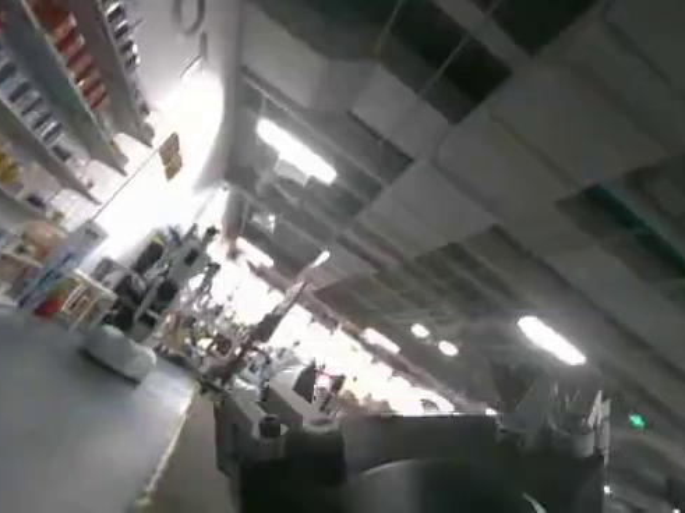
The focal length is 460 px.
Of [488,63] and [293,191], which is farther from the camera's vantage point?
[293,191]

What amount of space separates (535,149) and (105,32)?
2.881 m

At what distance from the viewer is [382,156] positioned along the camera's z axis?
668.1cm

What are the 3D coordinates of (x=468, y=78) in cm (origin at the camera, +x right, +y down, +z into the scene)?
(121.4, -170.6, 436.7)

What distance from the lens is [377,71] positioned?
15.435ft

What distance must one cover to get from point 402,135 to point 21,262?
3916 mm

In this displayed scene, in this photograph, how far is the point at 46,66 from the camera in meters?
2.482

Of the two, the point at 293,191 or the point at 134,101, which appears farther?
the point at 293,191

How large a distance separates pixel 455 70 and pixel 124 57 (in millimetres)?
2875

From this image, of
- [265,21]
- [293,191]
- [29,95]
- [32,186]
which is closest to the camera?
[29,95]

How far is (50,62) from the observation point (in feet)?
7.835

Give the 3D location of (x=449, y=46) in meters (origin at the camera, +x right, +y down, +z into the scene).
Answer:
(0.997, -1.929, 4.199)

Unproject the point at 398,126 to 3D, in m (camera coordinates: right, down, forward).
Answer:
(0.656, -1.496, 5.311)

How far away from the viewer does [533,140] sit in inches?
132.01

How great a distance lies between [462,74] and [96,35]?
3.081 m

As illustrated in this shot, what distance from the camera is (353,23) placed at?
4836 mm

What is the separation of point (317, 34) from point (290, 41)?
0.378m

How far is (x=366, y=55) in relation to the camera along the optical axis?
4.742 metres

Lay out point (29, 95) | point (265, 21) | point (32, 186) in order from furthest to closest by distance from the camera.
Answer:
point (265, 21), point (32, 186), point (29, 95)

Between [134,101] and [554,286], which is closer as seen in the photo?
[134,101]

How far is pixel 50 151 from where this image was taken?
2868 mm

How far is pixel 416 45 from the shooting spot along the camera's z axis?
4502 millimetres

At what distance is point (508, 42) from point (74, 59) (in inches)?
109.48
